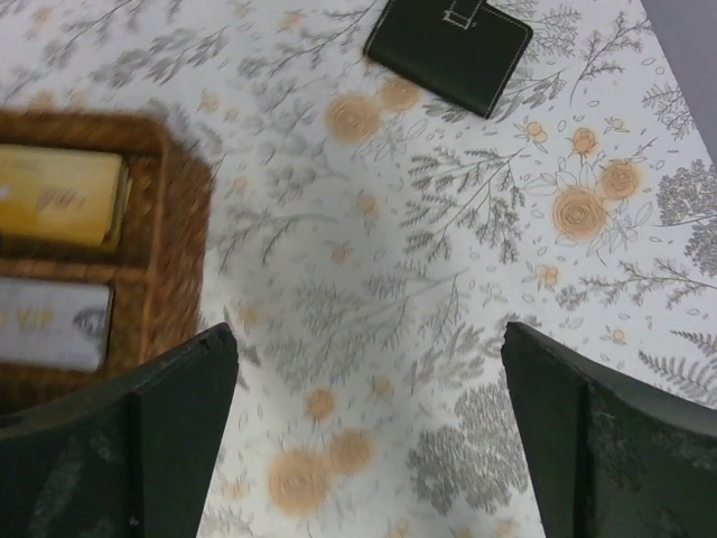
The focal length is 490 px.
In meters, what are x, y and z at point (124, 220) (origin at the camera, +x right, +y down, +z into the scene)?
(-0.168, -0.035, 0.353)

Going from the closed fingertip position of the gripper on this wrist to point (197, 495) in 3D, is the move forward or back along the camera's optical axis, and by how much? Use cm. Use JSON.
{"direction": "back", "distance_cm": 3.4}

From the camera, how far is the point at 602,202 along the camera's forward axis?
354mm

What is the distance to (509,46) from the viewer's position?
347 mm

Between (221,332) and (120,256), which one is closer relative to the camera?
(221,332)

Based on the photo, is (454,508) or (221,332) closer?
(221,332)

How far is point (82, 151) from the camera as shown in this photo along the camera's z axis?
34.4 cm

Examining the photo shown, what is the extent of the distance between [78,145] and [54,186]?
0.108 ft

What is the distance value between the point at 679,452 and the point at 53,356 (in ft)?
1.21

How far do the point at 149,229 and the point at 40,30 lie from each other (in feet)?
0.58

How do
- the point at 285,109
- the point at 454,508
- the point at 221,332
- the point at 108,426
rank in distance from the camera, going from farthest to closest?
the point at 285,109 → the point at 454,508 → the point at 221,332 → the point at 108,426

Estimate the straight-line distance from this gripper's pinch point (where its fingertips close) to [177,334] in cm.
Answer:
19.9

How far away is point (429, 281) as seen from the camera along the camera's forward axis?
349 millimetres

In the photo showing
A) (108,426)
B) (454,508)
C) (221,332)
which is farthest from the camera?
(454,508)

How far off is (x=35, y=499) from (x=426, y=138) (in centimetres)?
33.8

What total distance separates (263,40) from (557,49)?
22.5cm

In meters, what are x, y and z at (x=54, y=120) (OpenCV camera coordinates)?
(-0.182, -0.089, 0.294)

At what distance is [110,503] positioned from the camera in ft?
0.26

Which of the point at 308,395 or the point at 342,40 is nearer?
the point at 308,395

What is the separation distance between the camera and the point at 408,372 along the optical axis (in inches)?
13.46

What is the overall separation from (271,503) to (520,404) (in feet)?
0.85

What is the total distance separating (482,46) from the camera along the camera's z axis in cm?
34.8

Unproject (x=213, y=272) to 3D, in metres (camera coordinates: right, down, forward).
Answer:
(-0.104, 0.003, 0.351)

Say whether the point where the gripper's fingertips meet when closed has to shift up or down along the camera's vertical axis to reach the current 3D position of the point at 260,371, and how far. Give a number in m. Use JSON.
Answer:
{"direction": "down", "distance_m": 0.052}

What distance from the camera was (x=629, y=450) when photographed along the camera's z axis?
7.5 cm

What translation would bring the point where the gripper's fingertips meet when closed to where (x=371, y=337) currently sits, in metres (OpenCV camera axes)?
(0.006, 0.029, 0.196)

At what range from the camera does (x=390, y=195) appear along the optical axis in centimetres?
35.6
